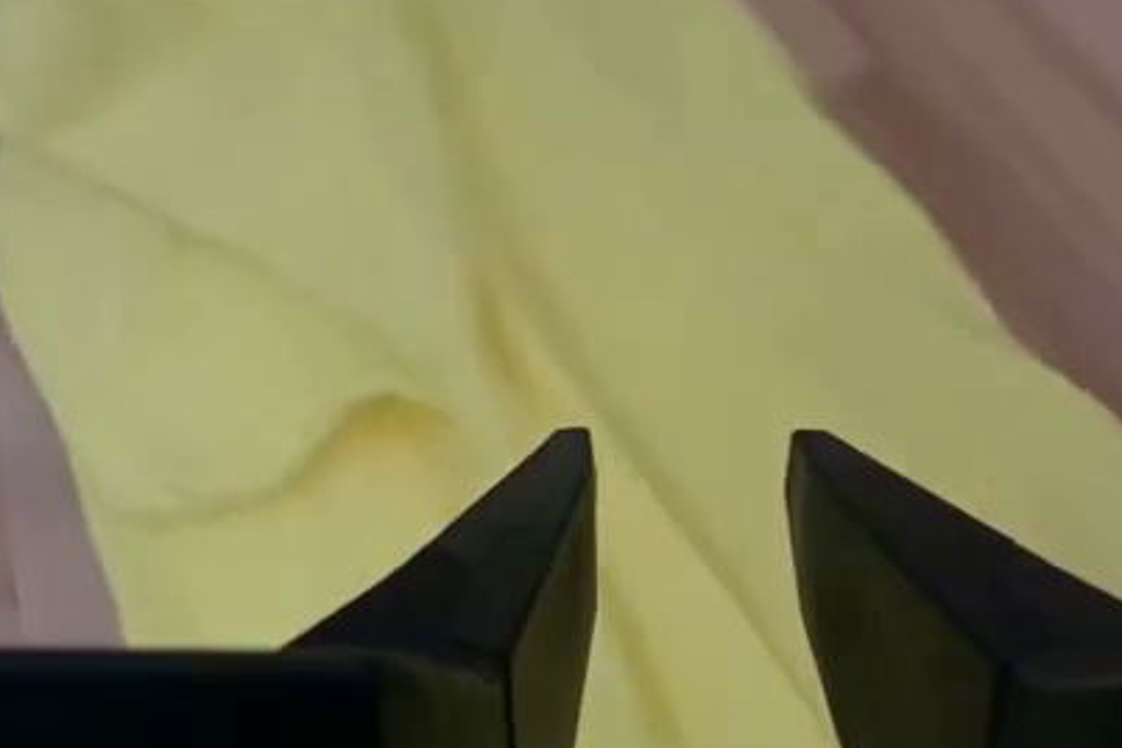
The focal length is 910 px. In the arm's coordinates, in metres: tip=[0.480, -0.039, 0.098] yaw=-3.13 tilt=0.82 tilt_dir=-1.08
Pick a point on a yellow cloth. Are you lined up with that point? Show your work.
Yellow cloth: at (436, 202)
Spot straight below the gripper: (859, 545)
Error right in the picture ~ -0.114 m
Error up in the picture ~ 0.104 m
Picture right, in the arm's axes = (cos(yaw), sin(yaw)) = (cos(-3.13), sin(-3.13)) = (-1.000, -0.012)
Picture up, in the arm's axes = (-sin(yaw), cos(yaw)) = (0.012, -1.000)
Move = error right * picture right + error up * picture up = -0.114 * (-1.000, -0.012) + 0.104 * (0.012, -1.000) = (0.115, -0.103) m
Target = tip + move = (0.480, -0.039) + (0.115, -0.103) = (0.595, -0.142) m
Length of the move = sqrt(0.115**2 + (-0.103)**2) = 0.154 m
Lined up (within 0.02 m)? 0.154 >= 0.02, so no
